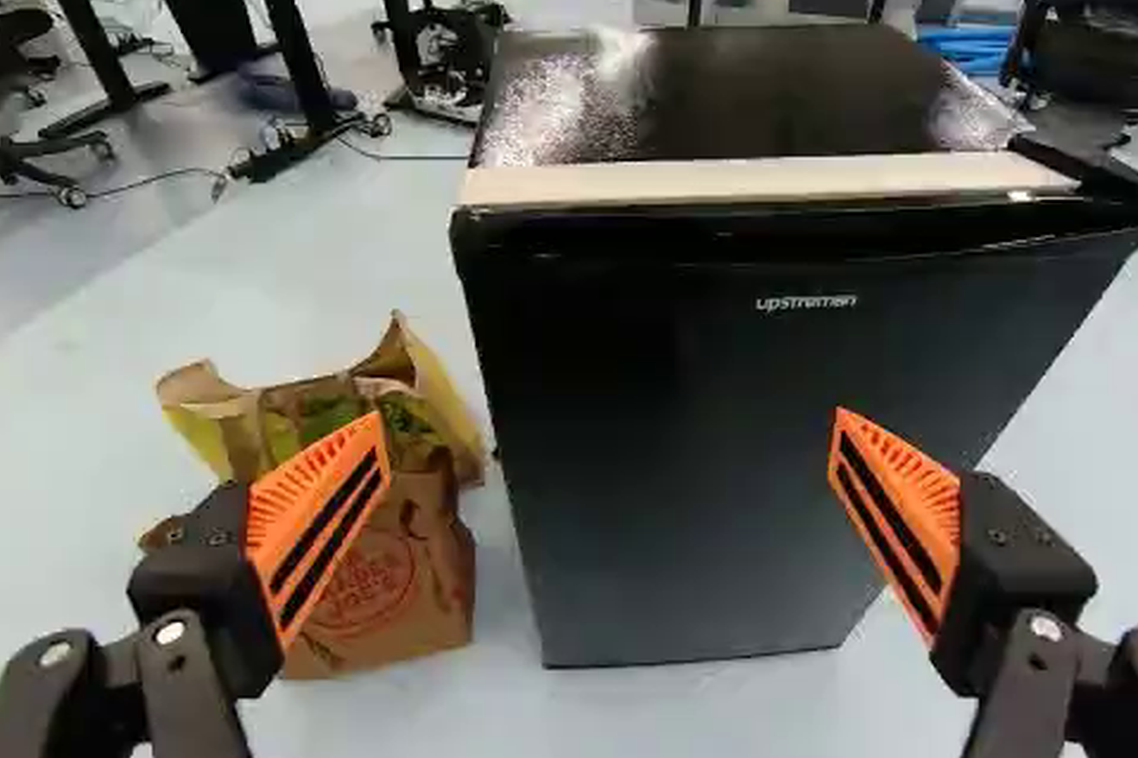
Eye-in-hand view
The physical width of the fridge comes out to forty-four centimetres.
As for the fridge and the open brown paper bag, the farther away is the open brown paper bag.
The pale strip has a depth from the camera of thirty-eight centimetres.
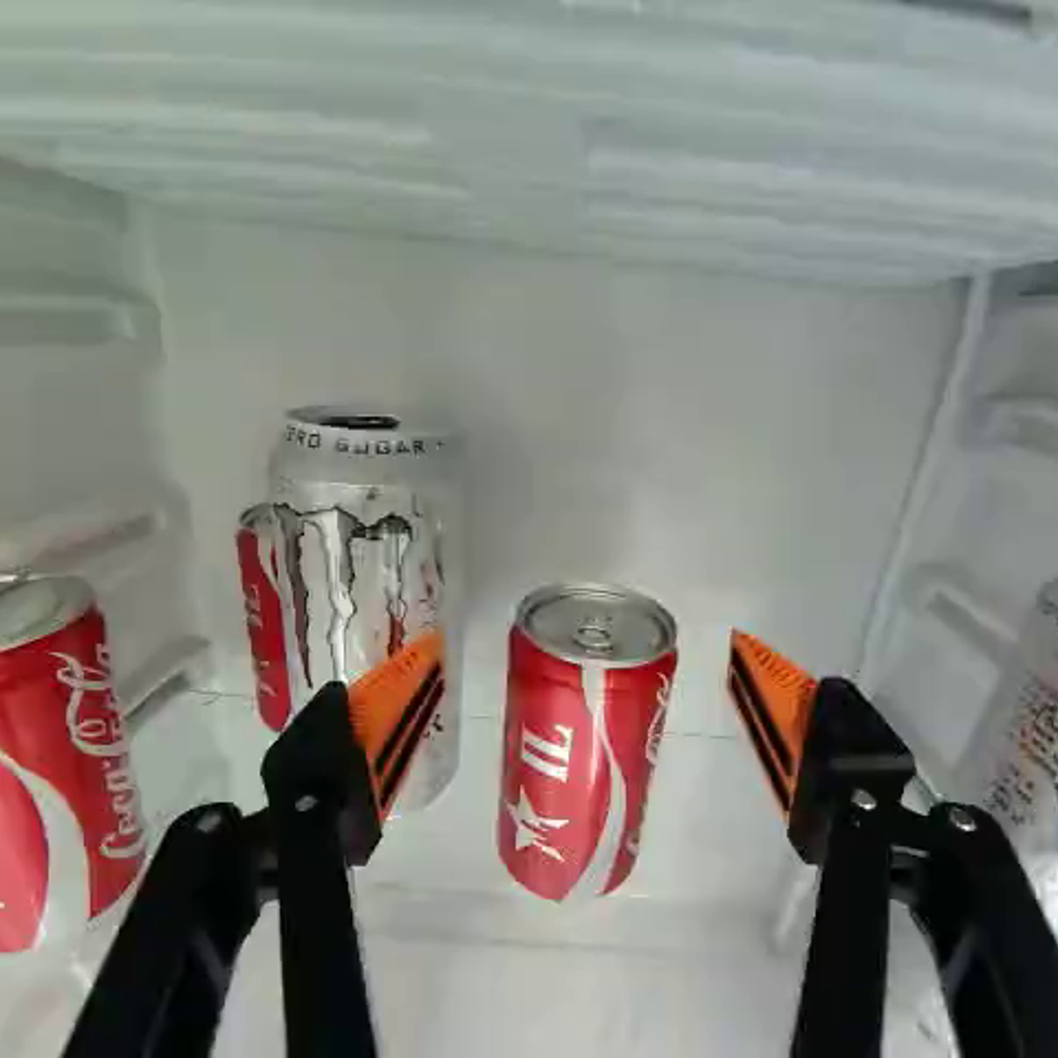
The physical width of the small red can comes out to five centimetres.
The small red can has a depth from the camera of sixteen centimetres.
